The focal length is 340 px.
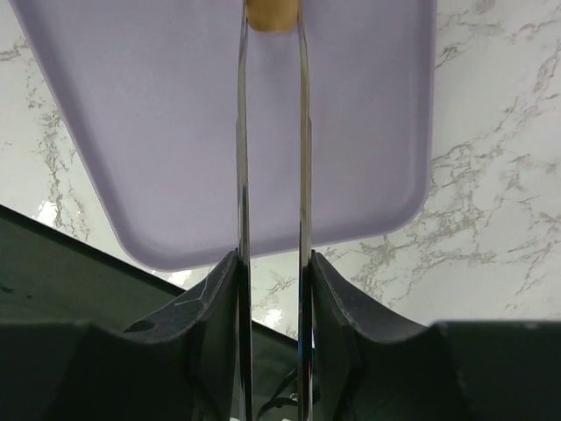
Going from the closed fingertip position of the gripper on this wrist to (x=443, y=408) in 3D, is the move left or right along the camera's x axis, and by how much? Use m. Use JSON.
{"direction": "right", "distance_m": 0.019}

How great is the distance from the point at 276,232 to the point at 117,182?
0.116 metres

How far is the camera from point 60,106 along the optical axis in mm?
198

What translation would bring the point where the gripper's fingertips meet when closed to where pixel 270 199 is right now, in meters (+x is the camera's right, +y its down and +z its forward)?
(-0.004, -0.029, 0.096)

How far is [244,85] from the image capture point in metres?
0.208

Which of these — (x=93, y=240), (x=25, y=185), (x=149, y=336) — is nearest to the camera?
(x=149, y=336)

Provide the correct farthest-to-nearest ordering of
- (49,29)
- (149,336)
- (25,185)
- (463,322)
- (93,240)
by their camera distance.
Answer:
1. (93,240)
2. (25,185)
3. (49,29)
4. (149,336)
5. (463,322)

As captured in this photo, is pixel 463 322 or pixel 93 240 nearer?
pixel 463 322

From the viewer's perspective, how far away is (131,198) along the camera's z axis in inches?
9.34

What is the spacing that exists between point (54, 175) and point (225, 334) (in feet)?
0.646

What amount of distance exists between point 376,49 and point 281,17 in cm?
6.7

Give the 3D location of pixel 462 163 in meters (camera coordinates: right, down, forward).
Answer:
(0.133, -0.034, 0.247)

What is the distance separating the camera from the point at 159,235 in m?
0.252

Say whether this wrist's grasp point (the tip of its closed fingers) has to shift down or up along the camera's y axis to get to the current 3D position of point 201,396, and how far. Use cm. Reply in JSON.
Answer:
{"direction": "down", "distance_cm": 1.7}

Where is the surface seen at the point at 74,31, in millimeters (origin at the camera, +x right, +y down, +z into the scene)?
(-114, -100, 189)

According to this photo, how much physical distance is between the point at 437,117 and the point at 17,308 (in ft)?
1.133

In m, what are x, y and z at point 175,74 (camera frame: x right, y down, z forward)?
(-0.062, -0.082, 0.204)

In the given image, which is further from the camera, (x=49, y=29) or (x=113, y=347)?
(x=49, y=29)

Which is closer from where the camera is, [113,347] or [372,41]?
[113,347]

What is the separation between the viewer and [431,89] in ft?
0.706

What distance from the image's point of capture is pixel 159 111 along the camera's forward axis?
0.213 m

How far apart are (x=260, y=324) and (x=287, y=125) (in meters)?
0.177

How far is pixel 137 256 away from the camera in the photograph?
0.249 meters

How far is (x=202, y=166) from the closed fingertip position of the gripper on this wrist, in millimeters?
108

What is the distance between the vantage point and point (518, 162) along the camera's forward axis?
0.819ft

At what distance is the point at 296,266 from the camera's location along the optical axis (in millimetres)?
277

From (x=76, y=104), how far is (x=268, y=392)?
299 mm
